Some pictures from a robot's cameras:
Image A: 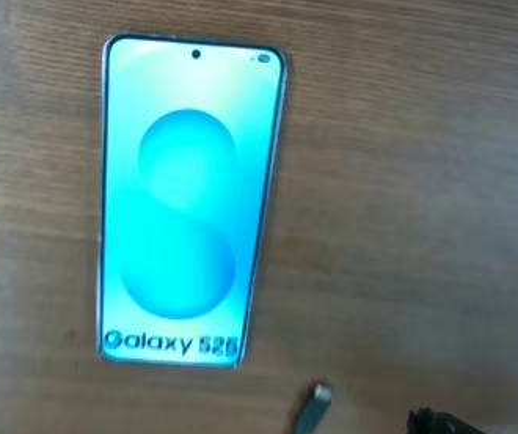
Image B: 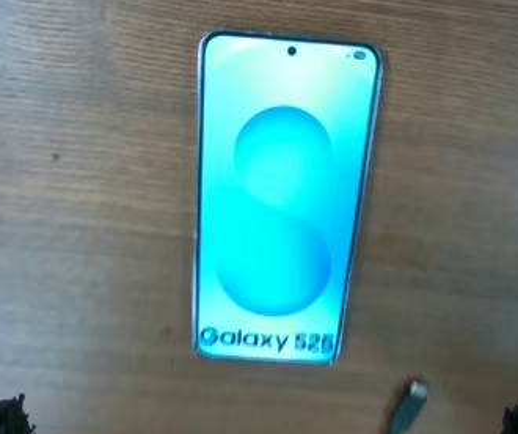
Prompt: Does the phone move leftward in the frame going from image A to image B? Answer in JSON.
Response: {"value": "no"}

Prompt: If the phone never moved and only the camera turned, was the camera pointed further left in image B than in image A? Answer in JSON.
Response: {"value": "yes"}

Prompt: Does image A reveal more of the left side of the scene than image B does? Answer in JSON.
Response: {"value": "no"}

